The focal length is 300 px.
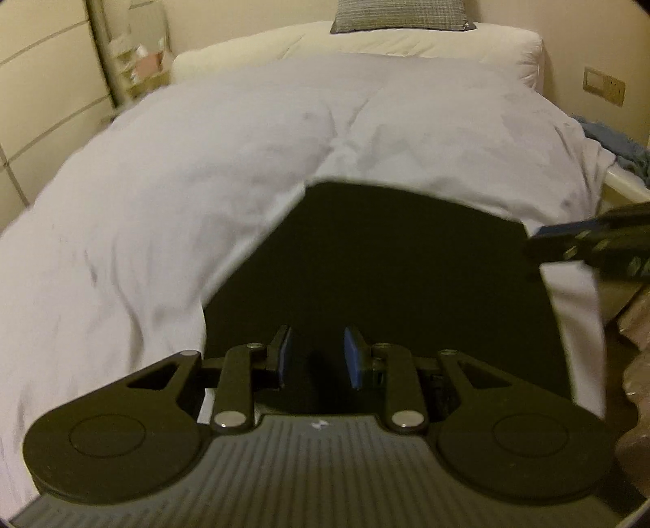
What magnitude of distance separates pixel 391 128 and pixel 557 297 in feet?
1.050

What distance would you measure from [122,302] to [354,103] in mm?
471

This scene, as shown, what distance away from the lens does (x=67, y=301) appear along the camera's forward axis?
1.063ft

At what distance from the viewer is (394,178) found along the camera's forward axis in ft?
1.183

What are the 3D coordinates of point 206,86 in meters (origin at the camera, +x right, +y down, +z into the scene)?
(-0.315, -0.486, 0.661)

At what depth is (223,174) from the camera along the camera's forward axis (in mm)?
375

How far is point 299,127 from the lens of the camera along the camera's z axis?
43.0cm

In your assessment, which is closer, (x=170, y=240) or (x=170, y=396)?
(x=170, y=396)

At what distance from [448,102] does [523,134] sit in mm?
139

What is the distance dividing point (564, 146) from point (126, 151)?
888mm

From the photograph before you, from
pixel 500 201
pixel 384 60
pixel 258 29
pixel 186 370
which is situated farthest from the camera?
pixel 258 29

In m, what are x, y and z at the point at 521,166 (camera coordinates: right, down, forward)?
(0.257, -0.132, 0.315)

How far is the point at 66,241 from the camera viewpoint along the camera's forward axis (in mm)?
411

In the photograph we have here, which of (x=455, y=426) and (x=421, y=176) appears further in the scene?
(x=421, y=176)

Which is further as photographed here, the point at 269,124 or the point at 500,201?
the point at 269,124

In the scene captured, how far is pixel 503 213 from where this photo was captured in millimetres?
295

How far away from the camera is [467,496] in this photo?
3.7 centimetres

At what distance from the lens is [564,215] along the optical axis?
0.276 metres

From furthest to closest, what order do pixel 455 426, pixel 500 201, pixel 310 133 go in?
pixel 310 133 → pixel 500 201 → pixel 455 426

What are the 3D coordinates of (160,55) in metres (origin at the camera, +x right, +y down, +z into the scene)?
(-0.875, -1.138, 1.134)

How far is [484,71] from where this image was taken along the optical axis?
51.8cm

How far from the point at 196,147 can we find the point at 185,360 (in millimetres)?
433

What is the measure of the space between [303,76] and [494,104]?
1.356ft
